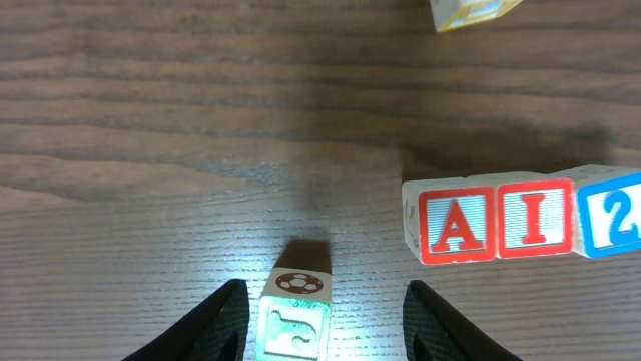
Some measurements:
What depth does the camera see the surface at (490, 311) at, in centimeters? Format: JSON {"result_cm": 16}
What's the z-distance of the surface at (71, 68) from the camera, in centimeters? Format: JSON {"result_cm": 15}
Am I right that the surface at (513, 179) is closer to the camera than the surface at (25, 125), or not? Format: JSON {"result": true}
depth from camera for the surface at (193, 276)
I need it in centimeters. Format: JSON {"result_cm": 16}
